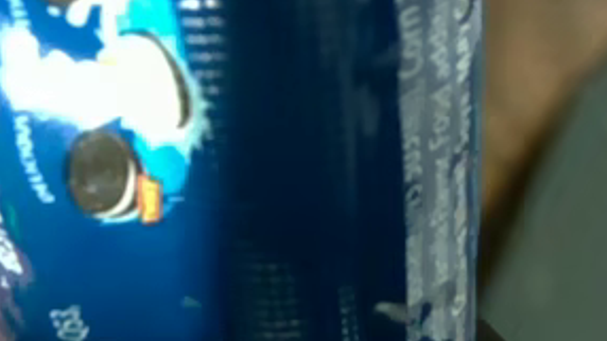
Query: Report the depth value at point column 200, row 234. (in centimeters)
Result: 5.4 cm.
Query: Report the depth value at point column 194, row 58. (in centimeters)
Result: 4.9 cm.
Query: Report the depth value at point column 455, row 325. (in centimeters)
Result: 6.4 cm.
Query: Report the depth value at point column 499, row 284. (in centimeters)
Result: 23.3 cm.
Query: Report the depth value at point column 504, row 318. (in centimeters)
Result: 23.9 cm.
